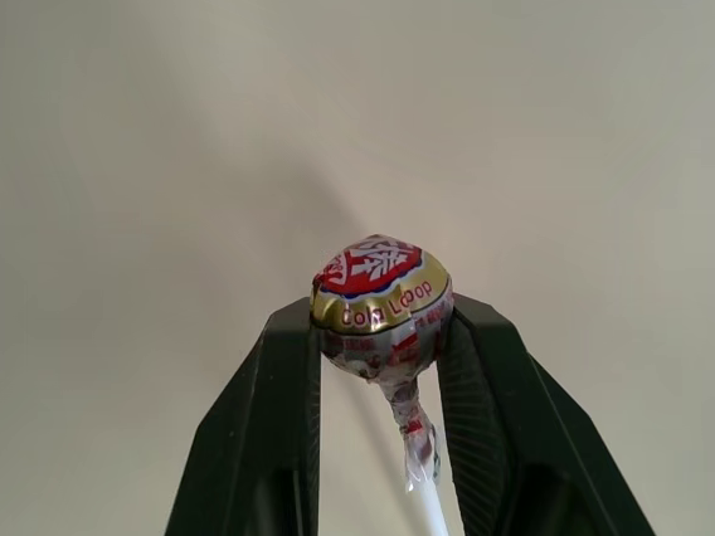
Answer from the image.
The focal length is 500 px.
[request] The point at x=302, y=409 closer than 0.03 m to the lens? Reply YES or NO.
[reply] NO
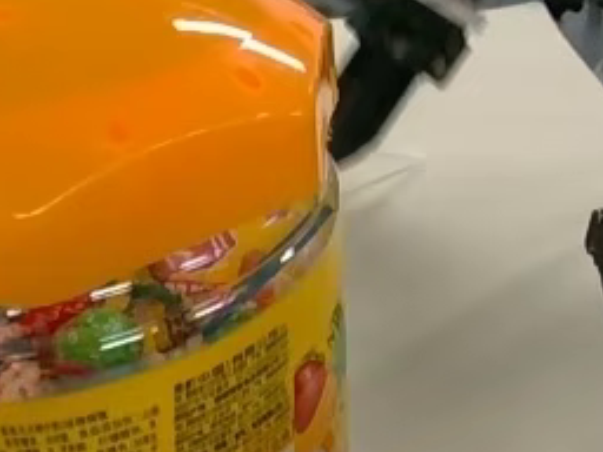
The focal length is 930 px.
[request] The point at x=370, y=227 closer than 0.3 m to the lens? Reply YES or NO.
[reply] NO
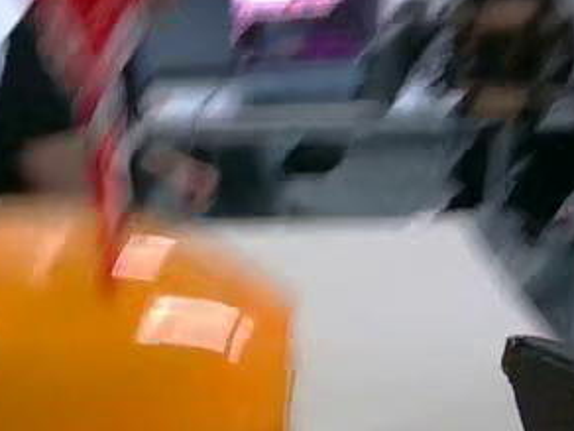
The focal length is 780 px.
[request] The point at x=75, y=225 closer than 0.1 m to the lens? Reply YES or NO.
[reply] NO
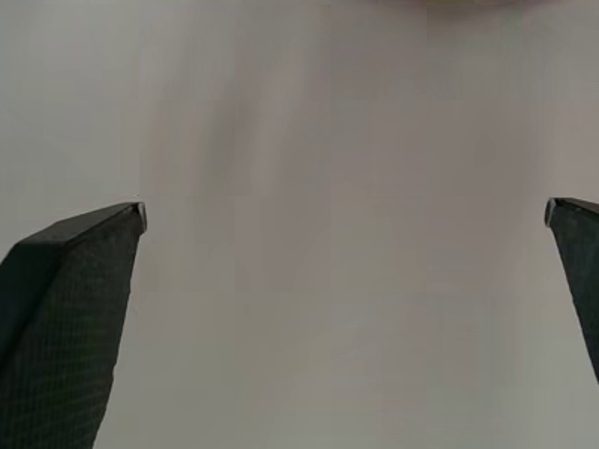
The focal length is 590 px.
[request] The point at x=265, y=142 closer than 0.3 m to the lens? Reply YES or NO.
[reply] YES
